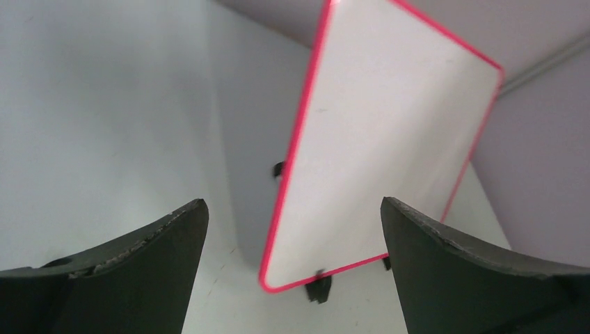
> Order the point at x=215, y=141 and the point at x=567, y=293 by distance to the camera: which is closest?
The point at x=567, y=293
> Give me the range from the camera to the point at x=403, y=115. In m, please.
Roughly 0.308 m
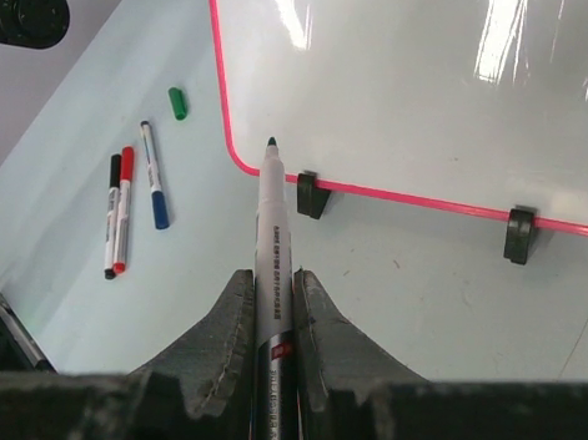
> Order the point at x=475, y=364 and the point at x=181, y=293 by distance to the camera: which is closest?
The point at x=475, y=364
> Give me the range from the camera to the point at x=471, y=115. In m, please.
Roughly 0.317 m
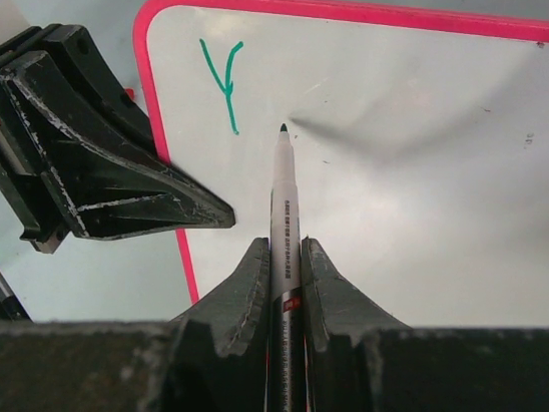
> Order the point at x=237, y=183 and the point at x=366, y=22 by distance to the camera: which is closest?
The point at x=366, y=22
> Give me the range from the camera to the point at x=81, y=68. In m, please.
Roughly 0.209 m
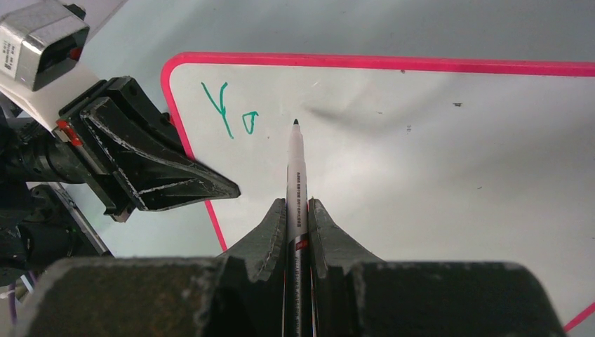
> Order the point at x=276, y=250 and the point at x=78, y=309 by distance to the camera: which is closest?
The point at x=78, y=309
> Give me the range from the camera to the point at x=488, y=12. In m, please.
Roughly 0.394 m
